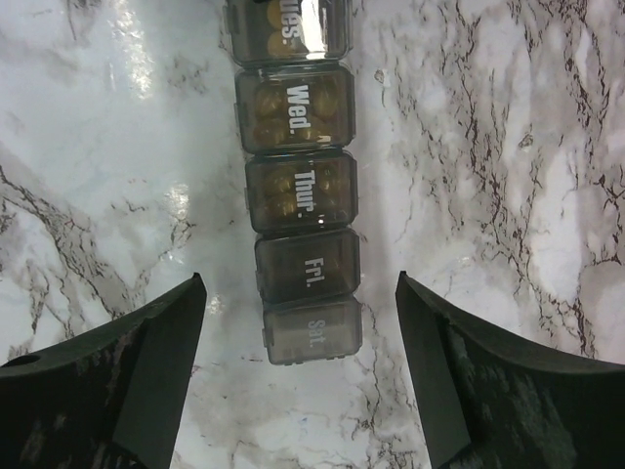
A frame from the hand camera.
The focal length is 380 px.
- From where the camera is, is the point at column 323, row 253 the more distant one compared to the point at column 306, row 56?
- yes
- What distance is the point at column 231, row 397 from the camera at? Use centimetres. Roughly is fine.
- 19 centimetres
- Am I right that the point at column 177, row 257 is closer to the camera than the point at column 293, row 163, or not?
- no
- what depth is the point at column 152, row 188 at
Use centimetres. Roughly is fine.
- 15 centimetres
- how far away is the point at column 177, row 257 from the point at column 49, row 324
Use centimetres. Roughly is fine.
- 7 centimetres
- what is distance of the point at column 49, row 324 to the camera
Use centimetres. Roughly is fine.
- 17 centimetres
